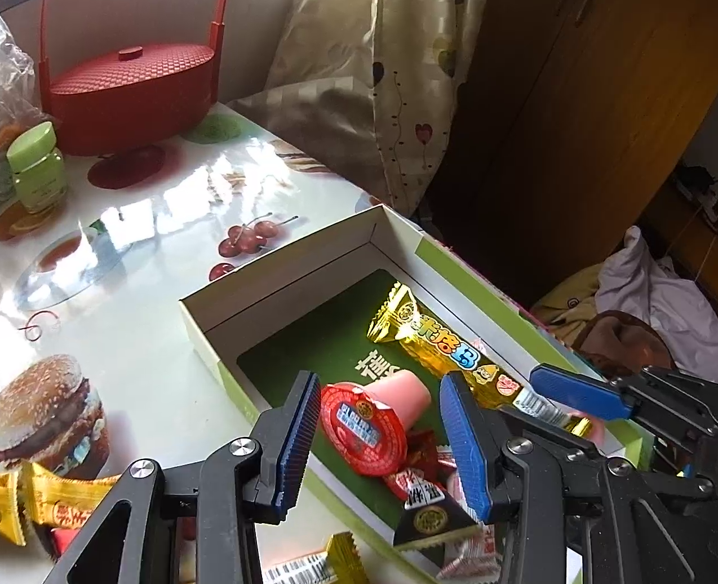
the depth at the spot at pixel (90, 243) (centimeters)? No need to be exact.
approximately 19 cm
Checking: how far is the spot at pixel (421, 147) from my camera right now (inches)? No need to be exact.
approximately 23 in
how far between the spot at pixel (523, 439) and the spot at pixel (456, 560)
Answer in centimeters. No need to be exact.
approximately 9 cm
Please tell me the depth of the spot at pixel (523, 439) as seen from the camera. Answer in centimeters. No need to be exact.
approximately 8 cm
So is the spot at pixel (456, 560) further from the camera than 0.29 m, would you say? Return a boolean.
false
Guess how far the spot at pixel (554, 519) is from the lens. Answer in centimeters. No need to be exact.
approximately 5 cm
